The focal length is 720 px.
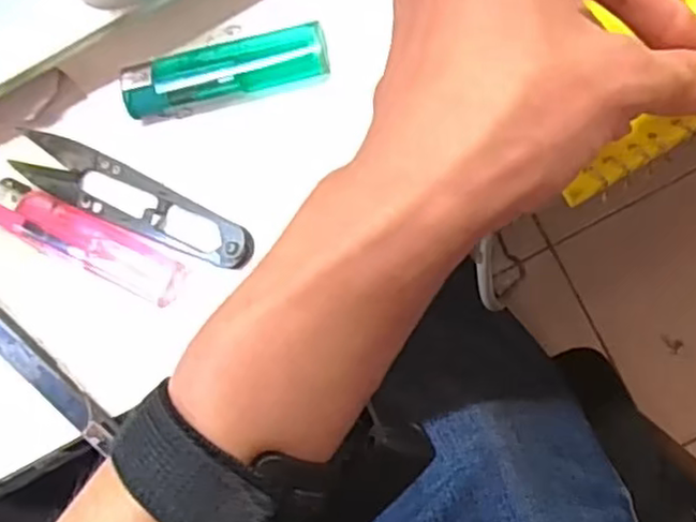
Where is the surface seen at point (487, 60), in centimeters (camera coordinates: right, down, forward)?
(3.6, -5.0, 18.7)

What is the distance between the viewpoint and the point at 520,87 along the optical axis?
18.3 cm

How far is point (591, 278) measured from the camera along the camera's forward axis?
896 millimetres

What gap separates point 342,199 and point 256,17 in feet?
0.46

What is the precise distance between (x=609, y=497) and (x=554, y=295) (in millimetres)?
549

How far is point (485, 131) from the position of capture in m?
0.18

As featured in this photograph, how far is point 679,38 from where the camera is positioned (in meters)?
0.23

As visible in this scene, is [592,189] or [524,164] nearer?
[524,164]

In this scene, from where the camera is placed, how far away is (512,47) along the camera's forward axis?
7.36 inches

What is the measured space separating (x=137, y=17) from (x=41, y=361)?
13.4cm

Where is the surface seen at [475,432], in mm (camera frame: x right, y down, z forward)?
(69, 92, 371)

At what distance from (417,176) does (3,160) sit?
0.661 ft

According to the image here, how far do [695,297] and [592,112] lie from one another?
763 millimetres

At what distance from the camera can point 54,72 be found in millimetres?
307

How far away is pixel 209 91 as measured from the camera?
29.3cm

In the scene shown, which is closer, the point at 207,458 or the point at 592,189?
the point at 207,458

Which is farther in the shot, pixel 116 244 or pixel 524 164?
pixel 116 244

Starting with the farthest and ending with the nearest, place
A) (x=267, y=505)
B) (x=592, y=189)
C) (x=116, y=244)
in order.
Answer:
(x=116, y=244), (x=592, y=189), (x=267, y=505)

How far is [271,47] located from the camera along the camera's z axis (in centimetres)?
28.8

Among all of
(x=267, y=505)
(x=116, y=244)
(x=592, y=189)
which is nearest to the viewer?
(x=267, y=505)

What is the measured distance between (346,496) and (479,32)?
5.81 inches

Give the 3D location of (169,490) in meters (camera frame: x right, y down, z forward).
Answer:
(-0.043, 0.057, 0.180)

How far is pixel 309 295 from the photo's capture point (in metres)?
0.18
